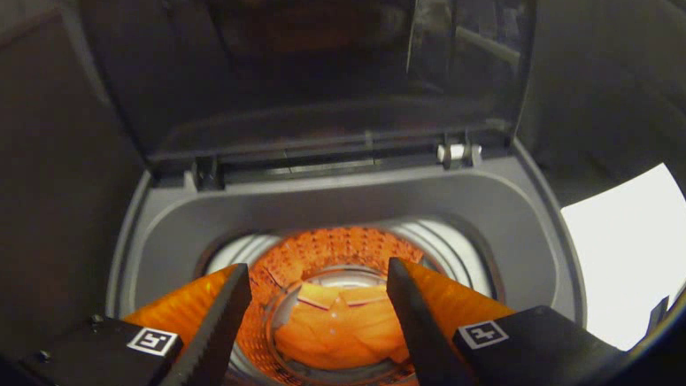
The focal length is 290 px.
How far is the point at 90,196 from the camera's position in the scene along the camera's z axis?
0.216 meters

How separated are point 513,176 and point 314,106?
22.9cm

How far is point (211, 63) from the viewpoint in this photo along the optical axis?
213 mm

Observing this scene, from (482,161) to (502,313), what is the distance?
0.238 metres

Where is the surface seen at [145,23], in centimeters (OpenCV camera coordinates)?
(-18.0, -17.0, 16.6)

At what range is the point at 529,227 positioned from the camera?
24.7 centimetres

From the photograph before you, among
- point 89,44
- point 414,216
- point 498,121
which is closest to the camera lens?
point 89,44

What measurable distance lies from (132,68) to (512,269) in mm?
470

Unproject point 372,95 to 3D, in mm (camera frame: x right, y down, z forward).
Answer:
(29, -105, 255)

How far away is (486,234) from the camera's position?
0.315 metres

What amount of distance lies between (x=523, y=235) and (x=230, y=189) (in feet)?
1.032

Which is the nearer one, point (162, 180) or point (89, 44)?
point (89, 44)

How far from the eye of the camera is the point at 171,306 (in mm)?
95

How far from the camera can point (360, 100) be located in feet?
0.851

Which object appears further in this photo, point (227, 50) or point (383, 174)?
point (383, 174)

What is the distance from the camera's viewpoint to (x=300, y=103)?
0.845 feet

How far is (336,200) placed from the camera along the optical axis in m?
0.300

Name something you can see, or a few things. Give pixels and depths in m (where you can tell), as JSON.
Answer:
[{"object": "drum", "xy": [319, 258]}, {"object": "top-loading washing machine", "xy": [521, 215], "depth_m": 0.258}]
